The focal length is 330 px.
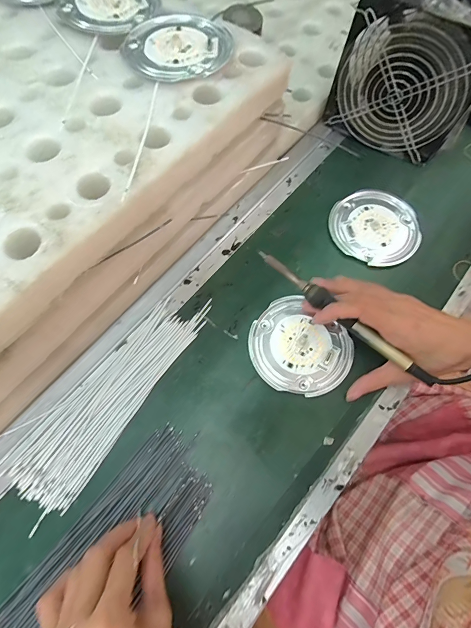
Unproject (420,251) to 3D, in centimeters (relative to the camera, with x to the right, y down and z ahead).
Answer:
(21.8, -7.3, 38.3)

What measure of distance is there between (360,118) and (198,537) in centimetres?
50.4

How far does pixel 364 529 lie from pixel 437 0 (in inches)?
21.17

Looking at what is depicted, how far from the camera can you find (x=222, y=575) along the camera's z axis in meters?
0.277

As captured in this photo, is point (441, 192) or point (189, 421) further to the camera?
point (441, 192)

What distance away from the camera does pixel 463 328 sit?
0.995 feet

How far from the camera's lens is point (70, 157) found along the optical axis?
26.6 cm

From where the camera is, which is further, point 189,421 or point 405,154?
point 405,154

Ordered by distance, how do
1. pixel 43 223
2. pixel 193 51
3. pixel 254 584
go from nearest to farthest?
pixel 43 223, pixel 254 584, pixel 193 51

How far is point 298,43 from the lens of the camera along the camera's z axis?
48.4 centimetres

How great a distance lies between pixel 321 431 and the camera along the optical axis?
315 millimetres

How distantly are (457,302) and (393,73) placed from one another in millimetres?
262

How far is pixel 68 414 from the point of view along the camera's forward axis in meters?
0.316

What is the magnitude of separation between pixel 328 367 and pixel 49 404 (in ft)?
0.924

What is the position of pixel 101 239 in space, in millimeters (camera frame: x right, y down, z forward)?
(-104, -57, 251)

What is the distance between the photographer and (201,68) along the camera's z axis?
1.002ft

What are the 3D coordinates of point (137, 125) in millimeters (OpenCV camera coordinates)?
(-84, -162, 280)

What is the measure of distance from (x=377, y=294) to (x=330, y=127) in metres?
0.270

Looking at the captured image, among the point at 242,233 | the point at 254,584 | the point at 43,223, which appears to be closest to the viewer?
the point at 43,223

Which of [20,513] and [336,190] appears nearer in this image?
[20,513]

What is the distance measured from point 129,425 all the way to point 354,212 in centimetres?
35.3

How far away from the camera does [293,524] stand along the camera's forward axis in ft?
0.945

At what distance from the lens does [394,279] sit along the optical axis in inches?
14.68
